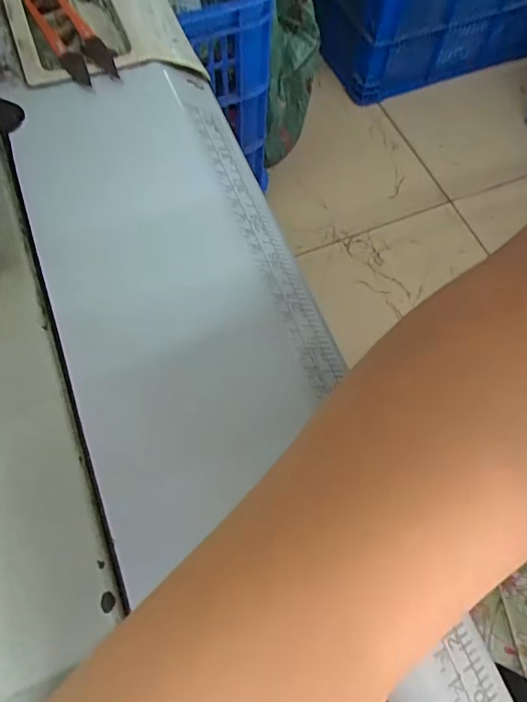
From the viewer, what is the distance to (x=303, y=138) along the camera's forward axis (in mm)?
1215

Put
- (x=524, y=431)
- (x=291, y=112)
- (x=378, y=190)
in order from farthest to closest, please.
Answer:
(x=378, y=190) > (x=291, y=112) > (x=524, y=431)

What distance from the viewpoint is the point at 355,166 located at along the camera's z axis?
124.1 cm

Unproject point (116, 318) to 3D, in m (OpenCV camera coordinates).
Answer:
(-0.064, -0.014, 0.232)

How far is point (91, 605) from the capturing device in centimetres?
19.3

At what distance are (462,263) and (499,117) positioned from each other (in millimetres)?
395

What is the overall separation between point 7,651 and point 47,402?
92 mm

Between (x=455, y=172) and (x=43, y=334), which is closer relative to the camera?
(x=43, y=334)

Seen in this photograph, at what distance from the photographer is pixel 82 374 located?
0.227 meters

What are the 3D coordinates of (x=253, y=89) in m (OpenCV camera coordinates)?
(-0.012, -0.318, 0.655)

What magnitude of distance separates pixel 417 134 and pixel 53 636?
121.8cm

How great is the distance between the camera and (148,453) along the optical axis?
217 millimetres

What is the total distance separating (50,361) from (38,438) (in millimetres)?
34

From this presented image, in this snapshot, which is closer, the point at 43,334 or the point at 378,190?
the point at 43,334

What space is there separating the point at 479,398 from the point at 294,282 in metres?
0.131

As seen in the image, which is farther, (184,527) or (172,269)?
(172,269)

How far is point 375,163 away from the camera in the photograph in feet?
4.061

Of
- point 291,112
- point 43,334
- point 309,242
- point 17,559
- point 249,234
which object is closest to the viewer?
point 17,559

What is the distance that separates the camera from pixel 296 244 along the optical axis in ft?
3.708

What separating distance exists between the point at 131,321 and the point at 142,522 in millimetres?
84

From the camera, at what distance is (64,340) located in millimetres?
234

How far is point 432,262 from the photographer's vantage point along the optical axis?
43.19 inches

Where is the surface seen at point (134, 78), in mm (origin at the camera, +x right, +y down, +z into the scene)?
(-72, -153, 303)
